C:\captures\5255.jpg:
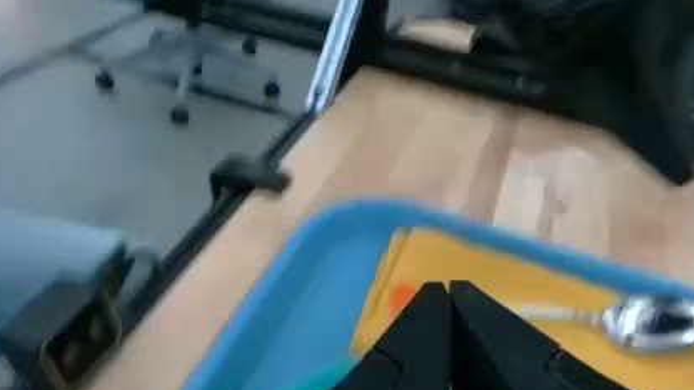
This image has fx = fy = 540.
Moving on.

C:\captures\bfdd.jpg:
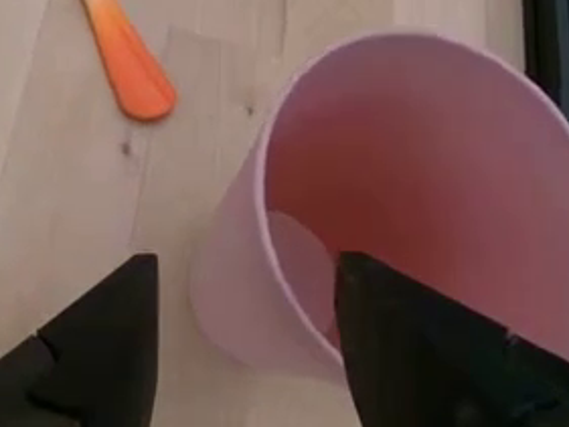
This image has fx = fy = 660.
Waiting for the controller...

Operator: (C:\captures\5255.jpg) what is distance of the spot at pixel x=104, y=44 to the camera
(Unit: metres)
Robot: 2.38
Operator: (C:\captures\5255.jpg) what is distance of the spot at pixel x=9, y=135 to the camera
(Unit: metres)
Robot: 1.84
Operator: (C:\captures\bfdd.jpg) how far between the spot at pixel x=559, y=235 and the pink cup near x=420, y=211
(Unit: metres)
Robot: 0.04
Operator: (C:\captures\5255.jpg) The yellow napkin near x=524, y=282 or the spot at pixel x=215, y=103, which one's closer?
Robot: yellow napkin near x=524, y=282
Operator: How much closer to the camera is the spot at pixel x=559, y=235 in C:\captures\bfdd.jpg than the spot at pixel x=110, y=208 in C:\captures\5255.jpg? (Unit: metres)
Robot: 1.45
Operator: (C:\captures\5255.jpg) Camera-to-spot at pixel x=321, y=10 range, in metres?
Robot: 0.66
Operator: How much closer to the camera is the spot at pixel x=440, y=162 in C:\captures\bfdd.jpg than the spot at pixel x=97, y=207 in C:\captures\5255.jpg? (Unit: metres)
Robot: 1.42
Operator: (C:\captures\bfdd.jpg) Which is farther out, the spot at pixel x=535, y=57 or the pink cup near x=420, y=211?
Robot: spot at pixel x=535, y=57
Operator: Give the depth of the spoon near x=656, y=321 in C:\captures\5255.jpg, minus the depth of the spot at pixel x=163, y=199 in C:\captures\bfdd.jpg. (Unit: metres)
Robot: 0.10
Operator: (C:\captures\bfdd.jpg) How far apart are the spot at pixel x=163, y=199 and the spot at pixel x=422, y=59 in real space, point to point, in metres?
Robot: 0.11
